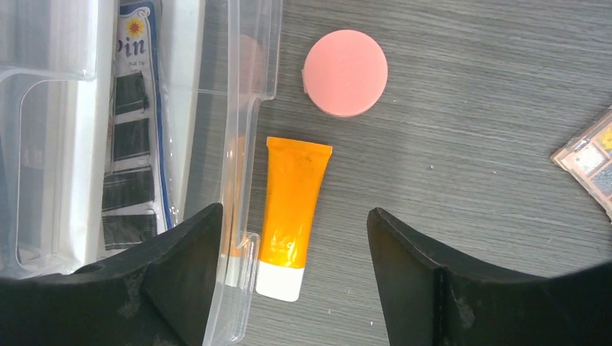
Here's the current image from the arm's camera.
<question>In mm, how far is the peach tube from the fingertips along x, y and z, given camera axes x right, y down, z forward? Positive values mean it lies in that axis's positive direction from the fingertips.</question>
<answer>(0, -31, 69)</answer>
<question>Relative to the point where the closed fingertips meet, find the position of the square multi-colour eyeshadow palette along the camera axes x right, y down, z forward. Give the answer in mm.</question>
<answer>(195, -31, 62)</answer>
